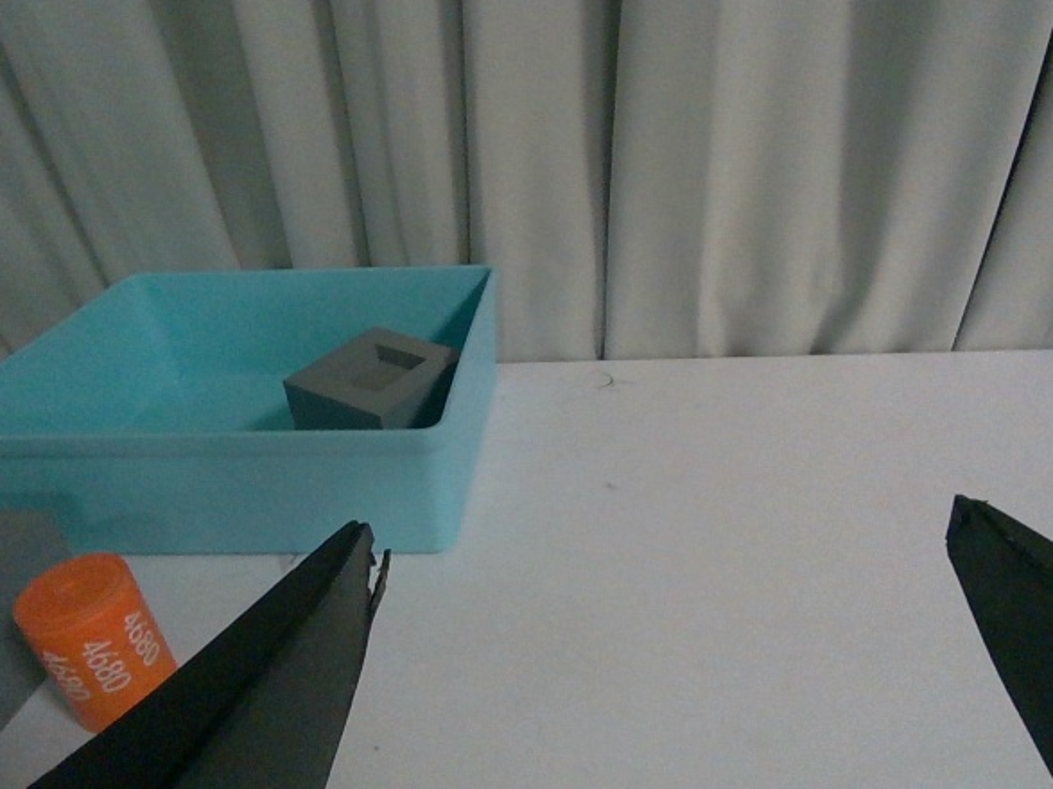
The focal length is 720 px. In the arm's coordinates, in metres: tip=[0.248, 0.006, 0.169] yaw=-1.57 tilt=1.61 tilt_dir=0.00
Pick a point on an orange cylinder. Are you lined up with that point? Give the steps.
Orange cylinder: at (92, 639)
Where the gripper would land if lowered vertically: below the picture
Error right in the picture ≈ -0.232 m
Error up in the picture ≈ 0.148 m
Picture right, in the arm's axes = (cos(yaw), sin(yaw)) = (cos(-1.57), sin(-1.57)) = (0.001, -1.000)
Picture up, in the arm's axes = (-sin(yaw), cos(yaw)) = (1.000, 0.001)
Move = error right · picture right + error up · picture up = -0.232 · (0.001, -1.000) + 0.148 · (1.000, 0.001) = (0.148, 0.232) m
Target = tip + move = (0.248, 0.006) + (0.148, 0.232) = (0.396, 0.238) m
Distance to move = √(0.148² + 0.232²) = 0.275 m
Lined up (within 0.02 m)? 0.275 ≥ 0.02, so no
